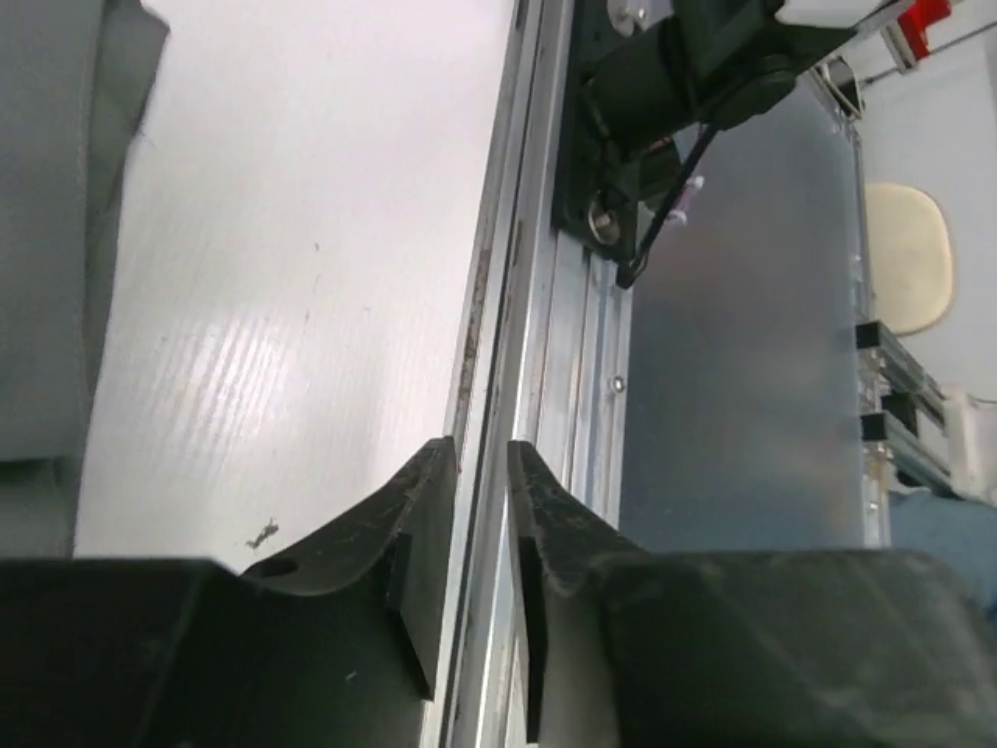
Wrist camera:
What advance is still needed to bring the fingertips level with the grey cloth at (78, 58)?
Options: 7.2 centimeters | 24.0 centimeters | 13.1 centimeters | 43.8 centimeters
13.1 centimeters
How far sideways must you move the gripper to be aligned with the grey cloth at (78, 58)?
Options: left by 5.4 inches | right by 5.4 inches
left by 5.4 inches
